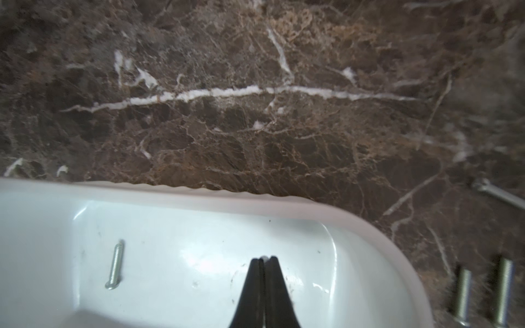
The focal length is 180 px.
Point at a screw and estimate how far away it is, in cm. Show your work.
Pixel: (113, 281)
Endpoints: (110, 289), (123, 241)
Apparent size = sqrt((123 - 110)^2 + (289 - 241)^2) = 50 px
Real size ≈ 3.9 cm
Depth = focal length * real size / apparent size = 180 * 3.9 / 50 = 14.0 cm
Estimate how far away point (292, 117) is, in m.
0.135
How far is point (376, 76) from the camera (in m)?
0.127
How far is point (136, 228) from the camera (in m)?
0.150
